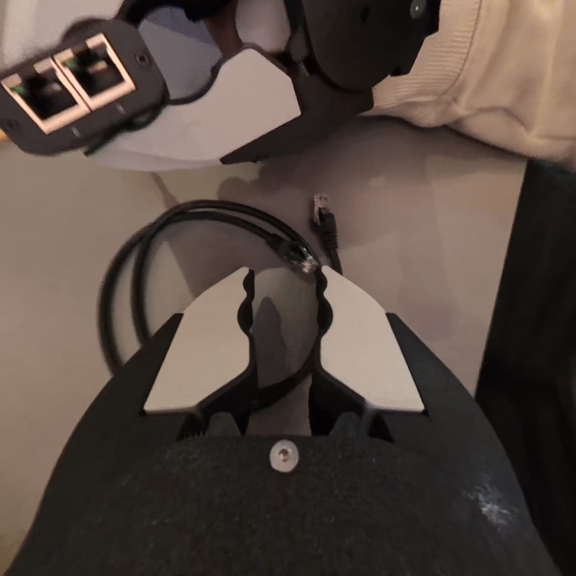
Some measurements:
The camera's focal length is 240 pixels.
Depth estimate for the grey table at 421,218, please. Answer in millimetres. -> About 185 millimetres.
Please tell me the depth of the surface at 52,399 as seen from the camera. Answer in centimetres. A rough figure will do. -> About 16 centimetres.
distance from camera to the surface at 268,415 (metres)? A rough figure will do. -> About 0.16 metres.
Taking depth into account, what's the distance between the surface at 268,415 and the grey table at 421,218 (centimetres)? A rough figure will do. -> About 18 centimetres.
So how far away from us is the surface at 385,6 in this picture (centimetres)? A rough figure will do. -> About 9 centimetres.
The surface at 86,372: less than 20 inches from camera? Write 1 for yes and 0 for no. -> 1
